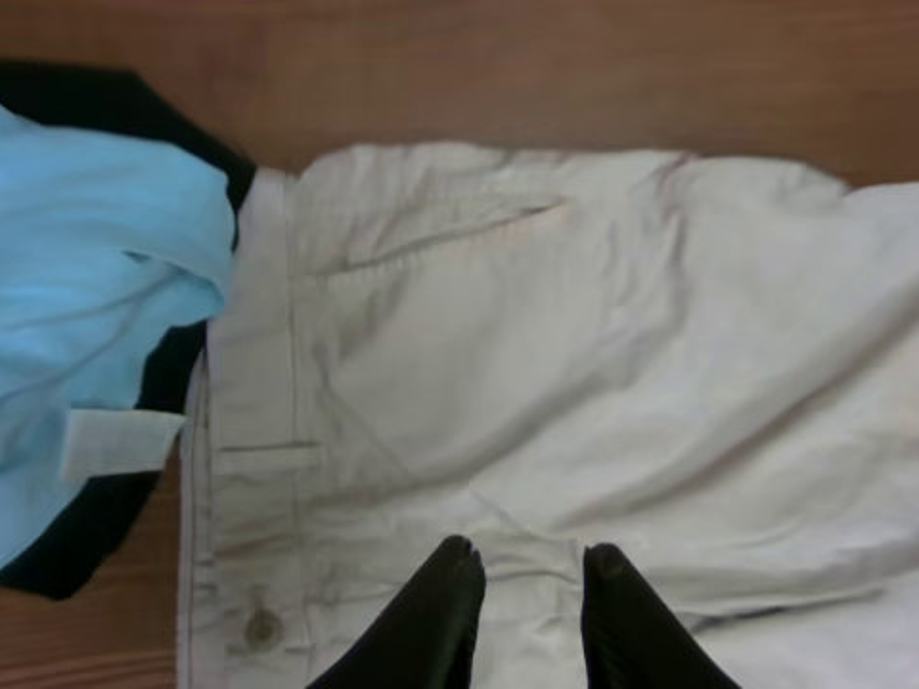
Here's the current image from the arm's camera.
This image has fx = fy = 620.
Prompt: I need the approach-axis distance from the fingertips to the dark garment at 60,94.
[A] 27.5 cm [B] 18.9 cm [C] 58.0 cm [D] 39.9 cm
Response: B

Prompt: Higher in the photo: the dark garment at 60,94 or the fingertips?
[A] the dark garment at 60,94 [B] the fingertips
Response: A

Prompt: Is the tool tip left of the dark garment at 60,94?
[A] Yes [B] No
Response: B

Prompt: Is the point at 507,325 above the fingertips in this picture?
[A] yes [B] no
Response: A

